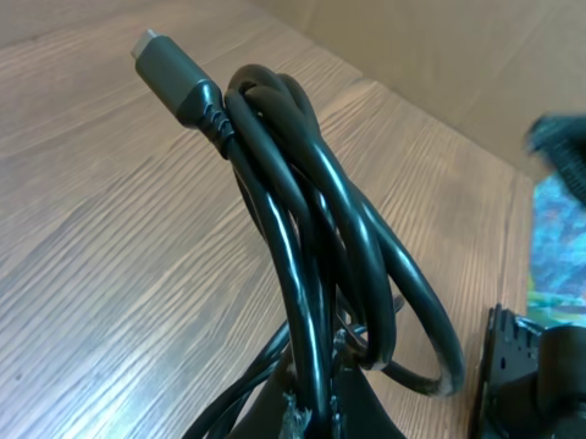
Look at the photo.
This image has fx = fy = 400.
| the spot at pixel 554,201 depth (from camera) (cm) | 81 |
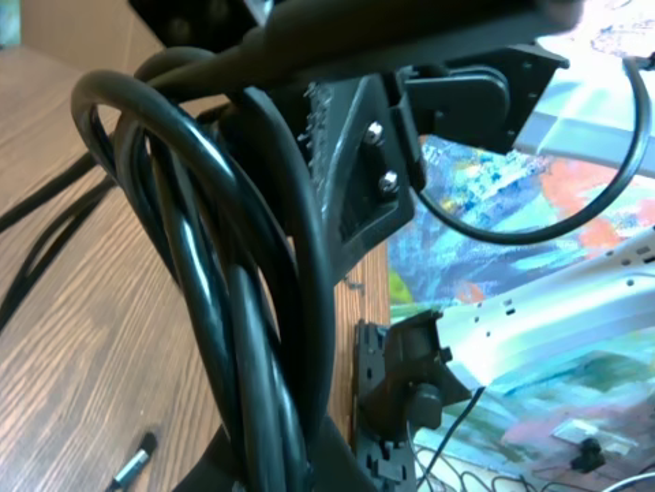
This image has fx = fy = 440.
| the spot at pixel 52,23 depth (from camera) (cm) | 79 |
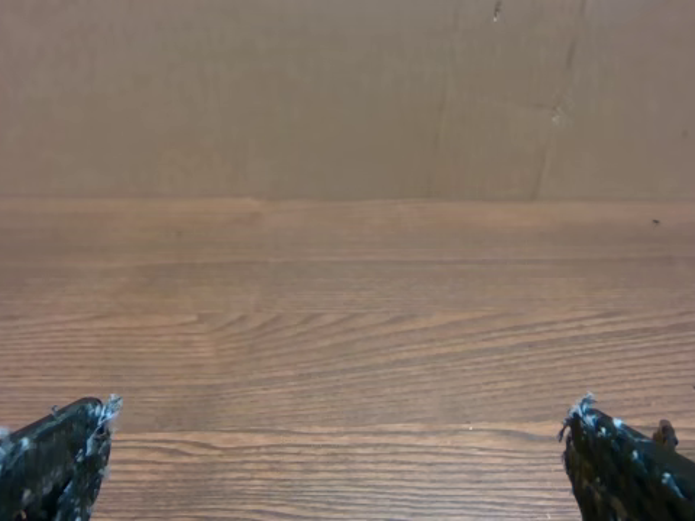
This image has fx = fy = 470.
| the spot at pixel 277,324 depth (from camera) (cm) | 39 |
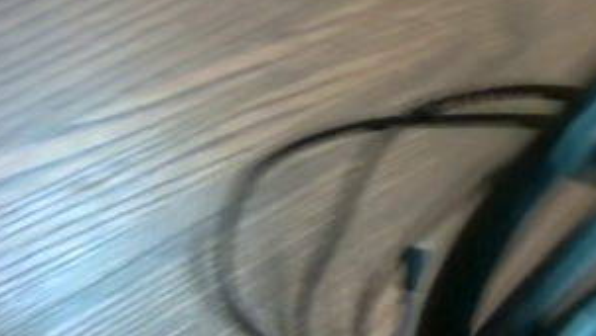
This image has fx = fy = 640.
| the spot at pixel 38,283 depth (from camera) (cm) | 31 |
